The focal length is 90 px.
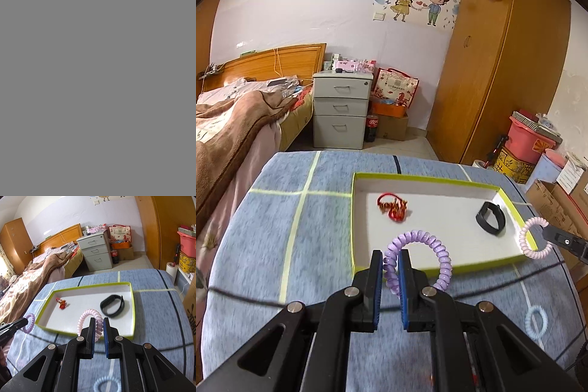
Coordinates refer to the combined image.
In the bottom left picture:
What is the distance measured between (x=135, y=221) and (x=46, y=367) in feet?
5.794

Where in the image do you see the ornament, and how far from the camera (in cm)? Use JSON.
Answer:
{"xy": [62, 303], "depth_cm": 28.4}

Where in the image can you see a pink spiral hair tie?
(88, 313)

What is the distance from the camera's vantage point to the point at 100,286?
10.71 inches

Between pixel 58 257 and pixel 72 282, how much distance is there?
971 millimetres

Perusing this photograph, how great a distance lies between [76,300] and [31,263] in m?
2.230

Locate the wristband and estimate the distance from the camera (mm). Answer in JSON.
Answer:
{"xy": [112, 305], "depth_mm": 239}

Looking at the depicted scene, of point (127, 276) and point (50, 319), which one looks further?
point (127, 276)

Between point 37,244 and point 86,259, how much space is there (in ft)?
5.094

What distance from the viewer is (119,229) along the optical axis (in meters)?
1.163

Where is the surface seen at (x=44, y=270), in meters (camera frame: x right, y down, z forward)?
(-0.502, -0.228, 0.753)

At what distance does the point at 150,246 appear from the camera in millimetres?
958

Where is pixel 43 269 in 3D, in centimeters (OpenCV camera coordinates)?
(-55.7, -24.9, 80.6)

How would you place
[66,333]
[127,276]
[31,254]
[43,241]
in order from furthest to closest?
1. [31,254]
2. [43,241]
3. [127,276]
4. [66,333]

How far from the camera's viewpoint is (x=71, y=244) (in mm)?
1382

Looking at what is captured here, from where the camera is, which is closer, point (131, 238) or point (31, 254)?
point (131, 238)

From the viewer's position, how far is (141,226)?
1.125m

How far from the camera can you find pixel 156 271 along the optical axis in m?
0.287

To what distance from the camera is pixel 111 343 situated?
0.226 feet

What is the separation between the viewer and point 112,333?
83 mm
